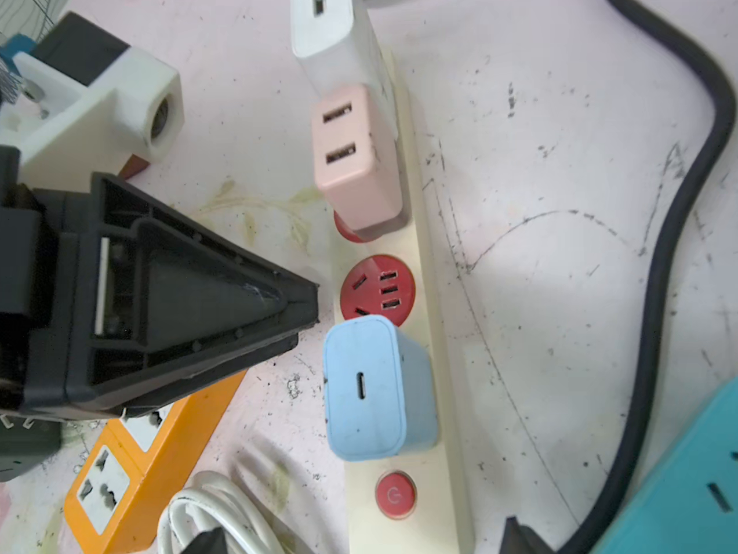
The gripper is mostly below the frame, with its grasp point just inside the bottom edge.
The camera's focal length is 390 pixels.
- the red cube socket @ (x=377, y=288) vertical displacement from gripper boresight, wrist camera: 0.9 inches up
- finger-to-cream cube socket @ (x=354, y=140) gap: 5.0 inches
- side offset from the fingertips to the red cube socket @ (x=377, y=288): 0.3 inches to the right
- the red cube socket @ (x=377, y=288) depth (from camera): 7.1 inches
